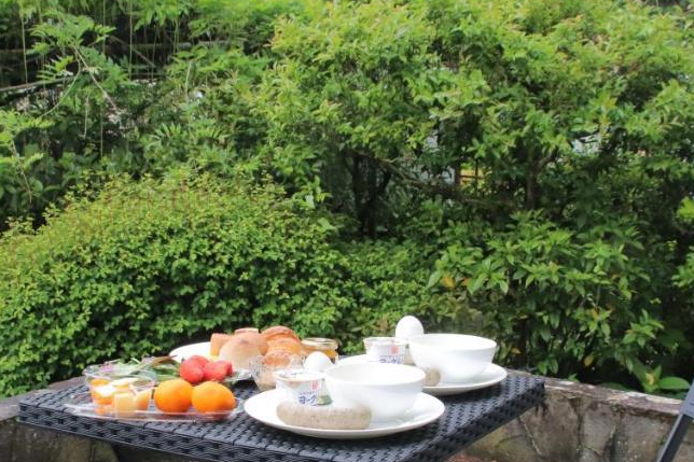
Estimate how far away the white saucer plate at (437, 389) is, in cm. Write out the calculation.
Edge pixels: (342, 360), (507, 370)
Real size ≈ 35.7 cm
Size in pixels = √((507 - 342)² + (370 - 360)²) = 165 px
Focal length ≈ 950 px
Distance = focal length · real size / size in pixels = 950 · 35.7 / 165 = 205.5 cm
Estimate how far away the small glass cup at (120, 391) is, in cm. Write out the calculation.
Edge pixels: (87, 384), (155, 384)
Real size ≈ 14.1 cm
Size in pixels = 155 - 87 = 68 px
Distance = focal length · real size / size in pixels = 950 · 14.1 / 68 = 197.0 cm
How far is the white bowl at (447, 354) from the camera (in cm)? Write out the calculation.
Edge pixels: (409, 353), (496, 353)
Real size ≈ 18.8 cm
Size in pixels = 496 - 409 = 87 px
Distance = focal length · real size / size in pixels = 950 · 18.8 / 87 = 205.3 cm
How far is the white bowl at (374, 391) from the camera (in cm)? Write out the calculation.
Edge pixels: (324, 380), (422, 391)
Real size ≈ 18.2 cm
Size in pixels = √((422 - 324)² + (391 - 380)²) = 99 px
Distance = focal length · real size / size in pixels = 950 · 18.2 / 99 = 174.6 cm
